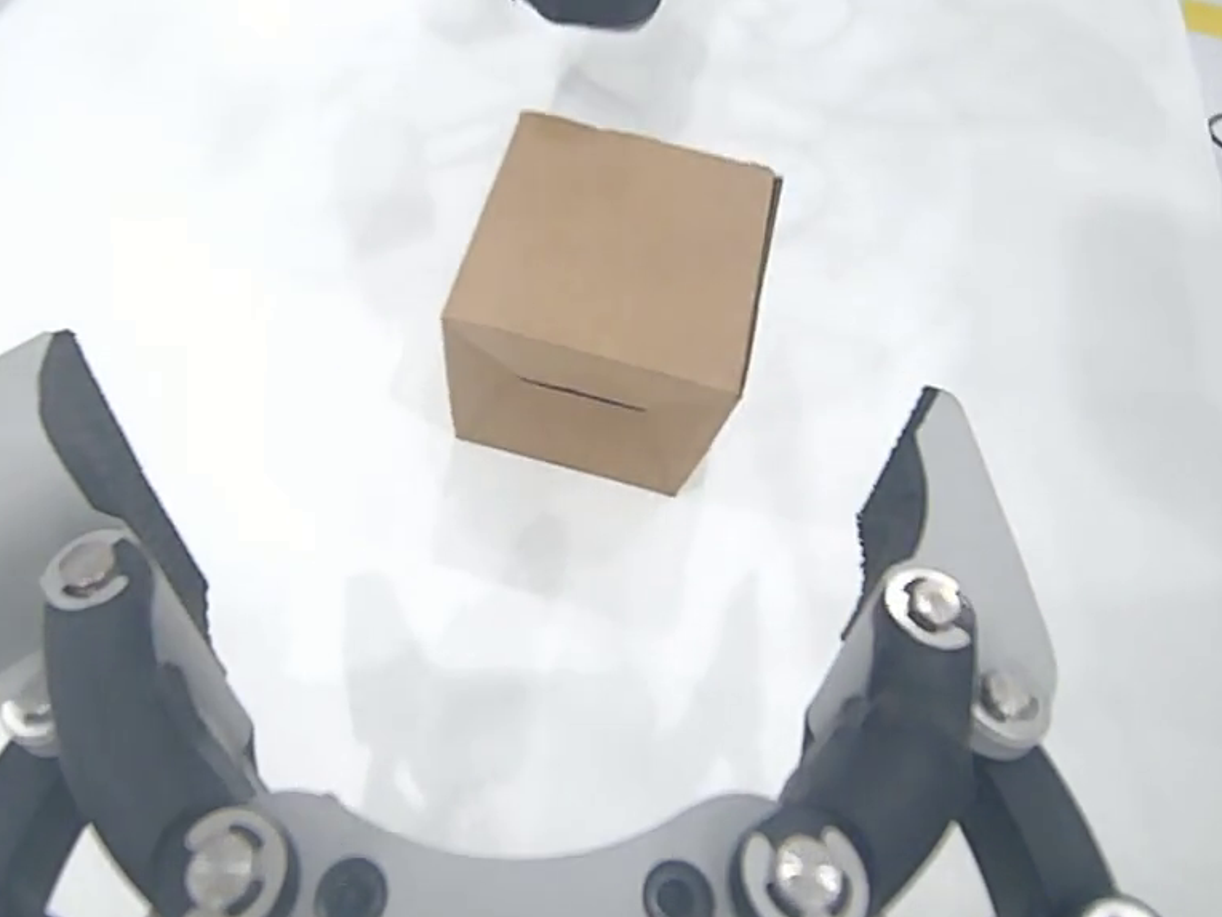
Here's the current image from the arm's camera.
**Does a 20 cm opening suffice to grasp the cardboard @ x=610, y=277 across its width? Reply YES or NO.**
YES.

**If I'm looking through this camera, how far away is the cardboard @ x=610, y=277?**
~21.1 cm.

